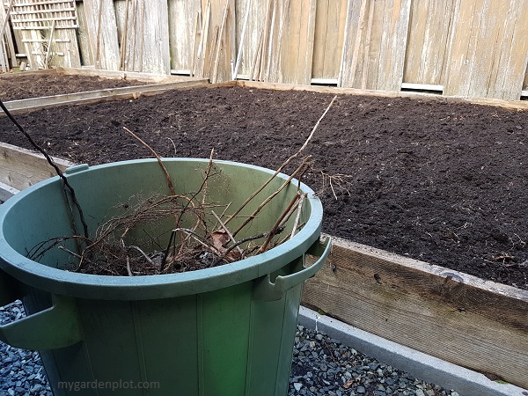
**Judging from the image, how far is the surface at 47,230 from the bin side handle near 295,278? Roughly is fine.**
Around 51 cm.

**which one is more distant the bin side handle near 295,278 or the thin twig near 285,162**
The thin twig.

**When you look at this photo, can you tell me which of the two, the surface at 227,194 or the surface at 47,230, is positioned farther away from the camera that took it?**
The surface at 227,194.

**Camera-to-surface at 68,194 range? Roughly is fine.**
Around 107 cm.

